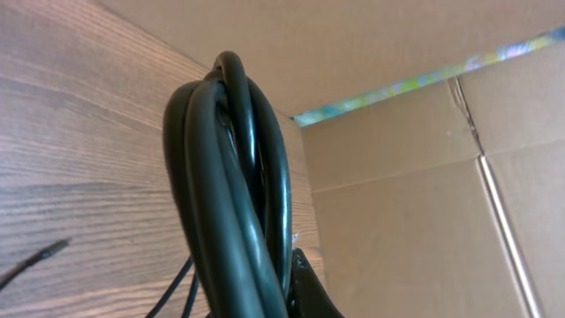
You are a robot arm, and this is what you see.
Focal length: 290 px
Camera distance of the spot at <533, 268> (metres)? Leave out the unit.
0.567
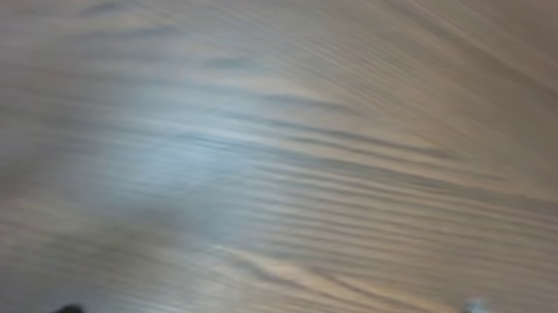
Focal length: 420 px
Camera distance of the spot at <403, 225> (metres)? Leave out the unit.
0.323
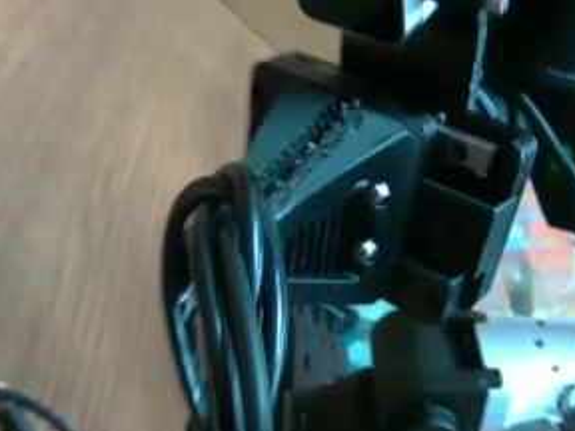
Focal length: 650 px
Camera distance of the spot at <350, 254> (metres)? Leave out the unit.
0.204
